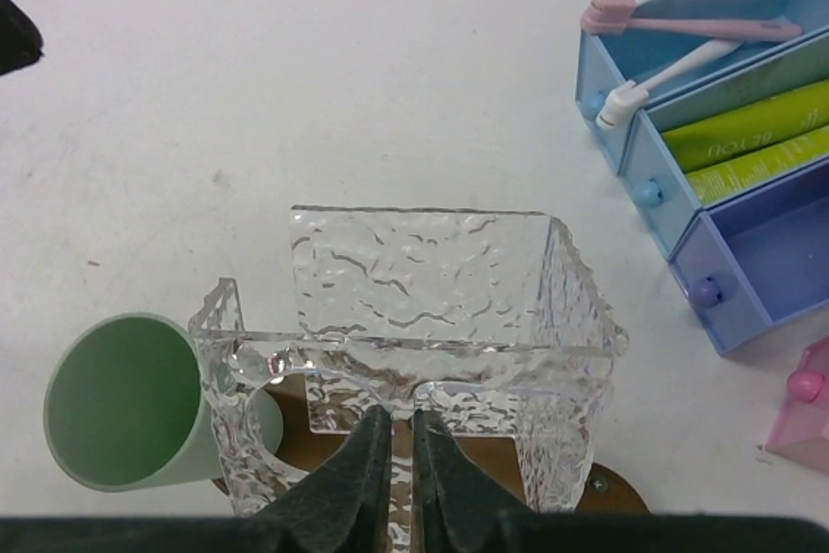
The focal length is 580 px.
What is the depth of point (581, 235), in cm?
41.5
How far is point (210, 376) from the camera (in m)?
0.139
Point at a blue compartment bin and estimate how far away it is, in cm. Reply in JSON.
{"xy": [790, 242], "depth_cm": 38.1}
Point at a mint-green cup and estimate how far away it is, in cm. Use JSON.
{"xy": [121, 404], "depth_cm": 32.4}
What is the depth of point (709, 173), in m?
0.387
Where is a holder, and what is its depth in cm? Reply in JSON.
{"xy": [432, 286], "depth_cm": 20.4}
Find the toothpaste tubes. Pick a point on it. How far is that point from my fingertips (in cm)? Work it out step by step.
Where the fingertips would meet: pixel (400, 422), depth ≈ 14.9 cm
Toothpaste tubes: pixel (773, 121), depth ≈ 37.5 cm
Forward = object depth - fingertip depth = 37.5 - 14.9 = 22.6 cm
Right of the fingertips ≈ 24.0 cm
Down from the fingertips ≈ -16.9 cm
Straight-line distance = sqrt(forward^2 + right^2 + down^2) = sqrt(22.6^2 + 24.0^2 + (-16.9)^2) = 37.0 cm
